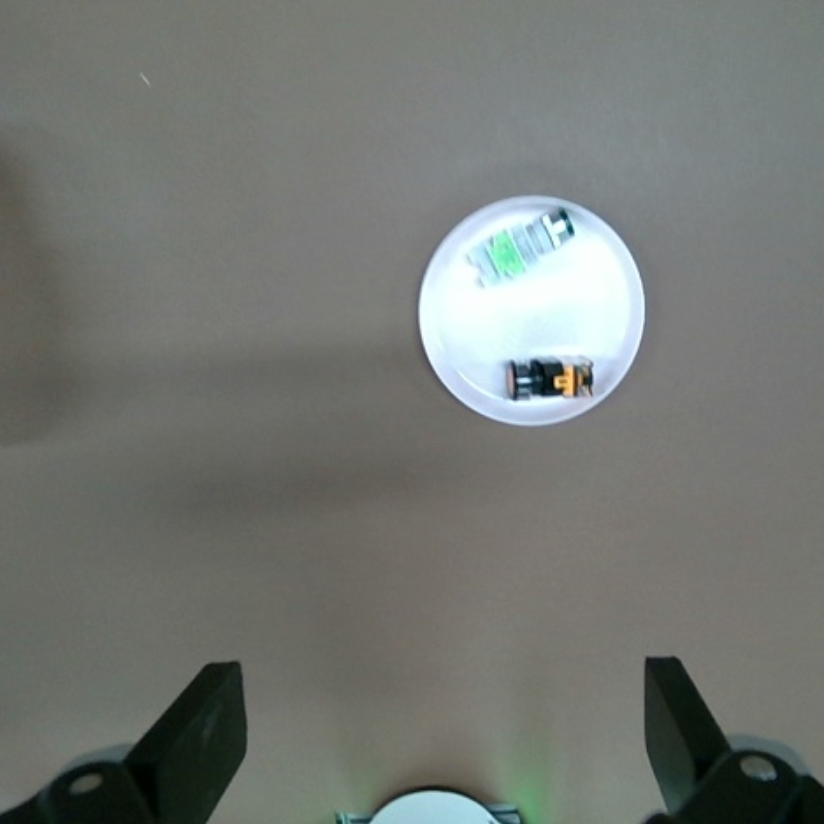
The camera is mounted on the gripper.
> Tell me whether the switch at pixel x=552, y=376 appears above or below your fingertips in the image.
In the image, the switch at pixel x=552, y=376 is above the fingertips.
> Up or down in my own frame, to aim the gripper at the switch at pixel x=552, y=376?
Go up.
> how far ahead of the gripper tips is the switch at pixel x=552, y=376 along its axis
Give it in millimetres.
392 millimetres from the fingertips.
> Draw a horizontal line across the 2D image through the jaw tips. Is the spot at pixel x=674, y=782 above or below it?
In the 2D image, the spot at pixel x=674, y=782 is below the jaw tips.
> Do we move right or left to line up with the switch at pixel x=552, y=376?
My answer: right.
